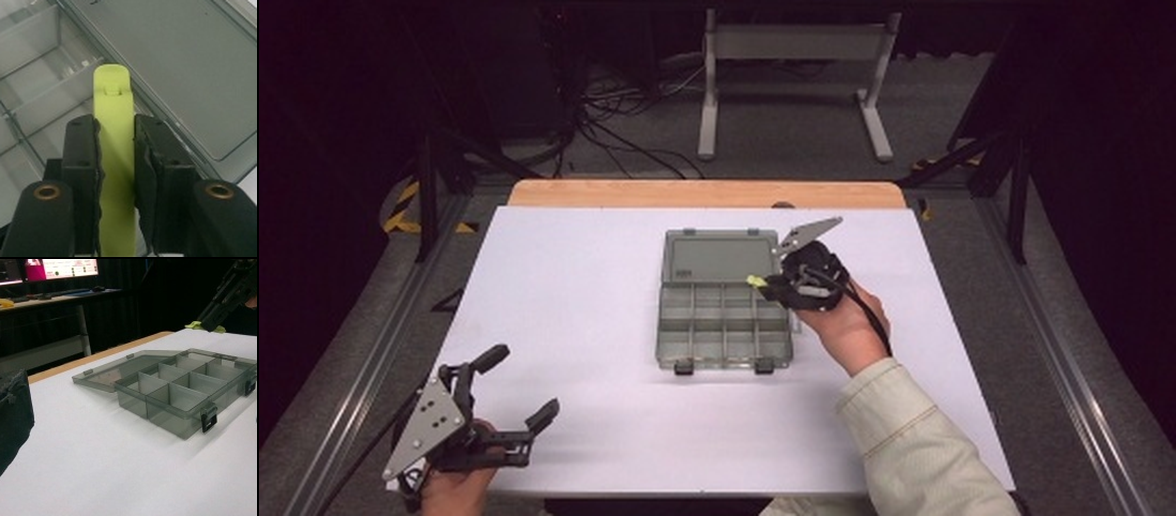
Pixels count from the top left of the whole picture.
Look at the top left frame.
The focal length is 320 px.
[request] depth from camera for the lid at (184, 49)
I need it in inches. Roughly is fine. Tell me briefly.
[reply] Its depth is about 9 in.
[request] How much extra depth does pixel (114, 104) have over pixel (49, 197), in inches? Roughly is fine. Tell me briefly.
[reply] 1 in more distance.
[request] How far is pixel (73, 101) located from pixel (191, 72), in inches? Roughly is fine. Tell me briefly.
[reply] Close to 3 in.
[request] The lid at (184, 49) to pixel (107, 146), how far, in inches? Roughly is fine. Tell me briefly.
[reply] I get 7 in.
[request] How far is pixel (6, 6) to pixel (189, 213), in inches? Roughly is fine. Tell me briefly.
[reply] roughly 8 in
[request] Pixel (189, 213) is how far from the camera, in inches? Roughly is fine. Tell me briefly.
[reply] The camera is 3 in from pixel (189, 213).
[request] Seen from the camera, which is farther off, pixel (107, 146) or pixel (73, 101)? Tell me briefly.
[reply] Probably pixel (73, 101).
[request] Camera distance of pixel (191, 72), in inches? Roughly is fine. Tell me briefly.
[reply] Depth: 9 in.
